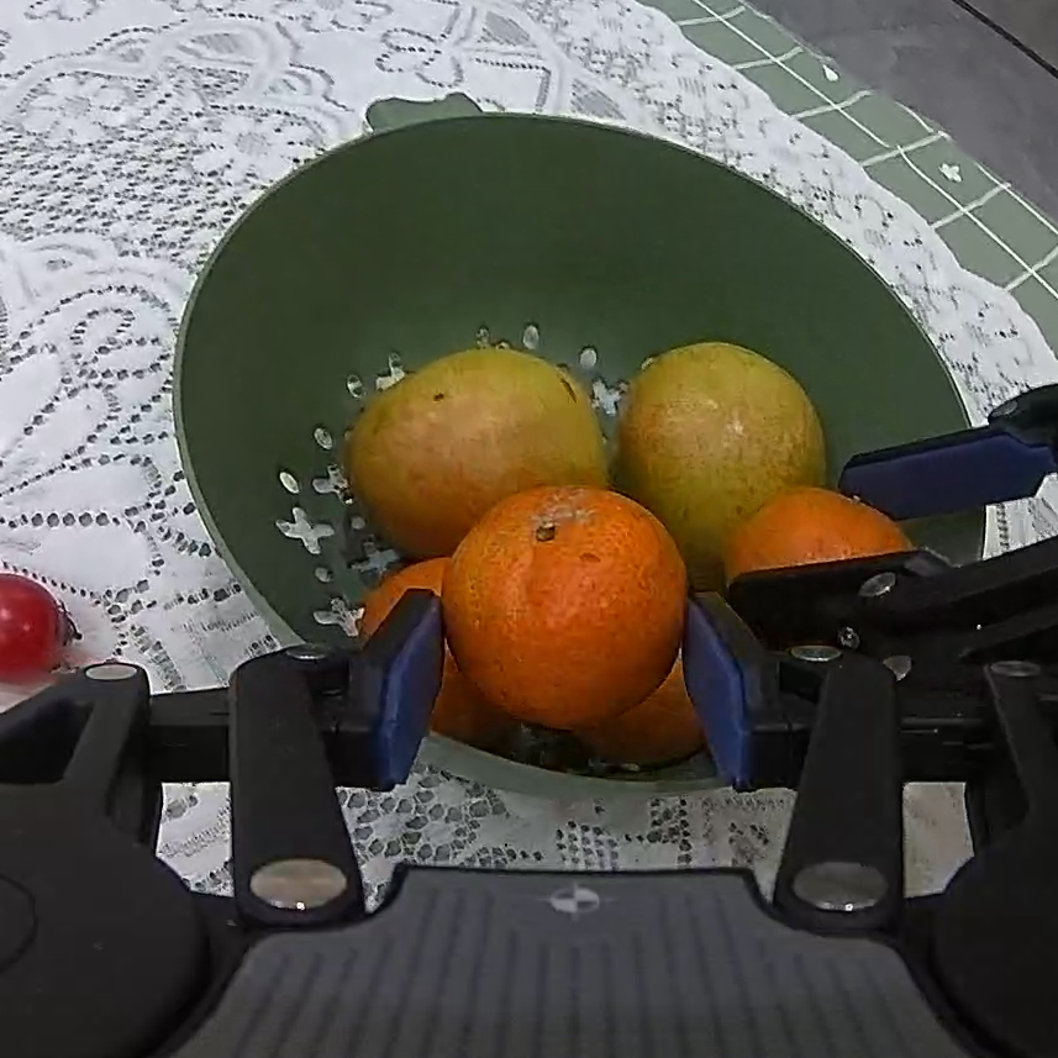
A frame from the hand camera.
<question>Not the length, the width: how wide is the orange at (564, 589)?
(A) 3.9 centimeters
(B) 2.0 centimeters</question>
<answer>(A)</answer>
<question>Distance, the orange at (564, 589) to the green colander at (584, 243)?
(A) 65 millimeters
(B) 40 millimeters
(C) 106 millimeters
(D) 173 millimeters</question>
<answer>(D)</answer>
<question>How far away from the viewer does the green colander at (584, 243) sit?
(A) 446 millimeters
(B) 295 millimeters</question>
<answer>(B)</answer>
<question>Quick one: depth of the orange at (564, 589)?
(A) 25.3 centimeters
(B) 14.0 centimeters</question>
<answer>(B)</answer>
